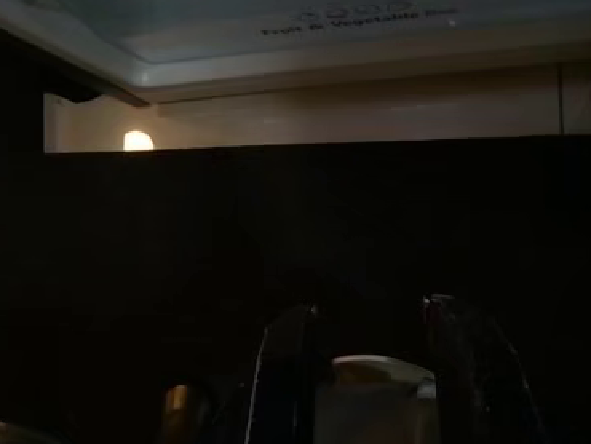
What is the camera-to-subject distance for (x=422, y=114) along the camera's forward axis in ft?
2.09

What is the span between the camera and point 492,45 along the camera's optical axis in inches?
21.31

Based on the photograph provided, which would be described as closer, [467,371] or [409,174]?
[467,371]

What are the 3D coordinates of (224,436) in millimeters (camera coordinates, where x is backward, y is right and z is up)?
(-77, -8, -25)

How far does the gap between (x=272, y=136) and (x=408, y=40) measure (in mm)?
190

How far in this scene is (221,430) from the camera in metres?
0.08

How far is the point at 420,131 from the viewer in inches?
25.14

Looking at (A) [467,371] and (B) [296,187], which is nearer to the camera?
(A) [467,371]

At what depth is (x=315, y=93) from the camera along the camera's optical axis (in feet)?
2.19

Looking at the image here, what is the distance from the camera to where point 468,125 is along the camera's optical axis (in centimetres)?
62.7

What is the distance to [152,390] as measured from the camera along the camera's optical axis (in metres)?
0.70

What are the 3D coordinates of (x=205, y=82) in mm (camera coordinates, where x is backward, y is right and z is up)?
(-621, -86, 134)

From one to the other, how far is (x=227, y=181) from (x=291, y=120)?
0.10 m

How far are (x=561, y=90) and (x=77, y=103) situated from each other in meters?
0.53

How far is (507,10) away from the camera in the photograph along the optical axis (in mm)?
515

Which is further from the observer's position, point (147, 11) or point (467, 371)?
point (147, 11)

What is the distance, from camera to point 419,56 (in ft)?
1.85

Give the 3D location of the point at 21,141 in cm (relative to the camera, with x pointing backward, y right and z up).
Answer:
(-77.1, -32.4, 9.6)

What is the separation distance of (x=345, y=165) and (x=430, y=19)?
0.18 metres

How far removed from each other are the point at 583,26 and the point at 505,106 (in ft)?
0.38

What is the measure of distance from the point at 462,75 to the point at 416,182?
11.4cm
